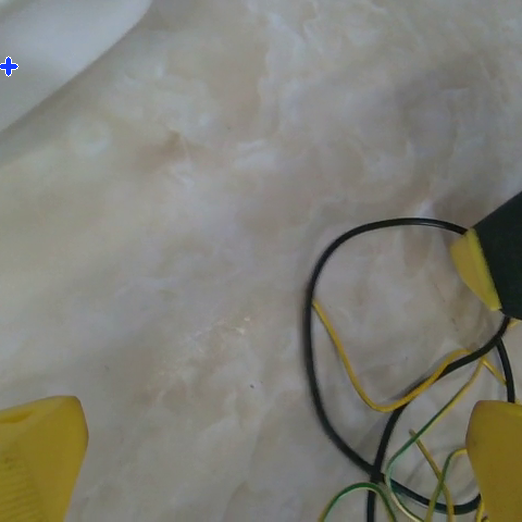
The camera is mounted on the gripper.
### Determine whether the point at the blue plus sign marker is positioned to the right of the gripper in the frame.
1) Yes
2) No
2

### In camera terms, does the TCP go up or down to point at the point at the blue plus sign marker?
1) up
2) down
1

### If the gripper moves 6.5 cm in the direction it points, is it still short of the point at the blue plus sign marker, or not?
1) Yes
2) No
2

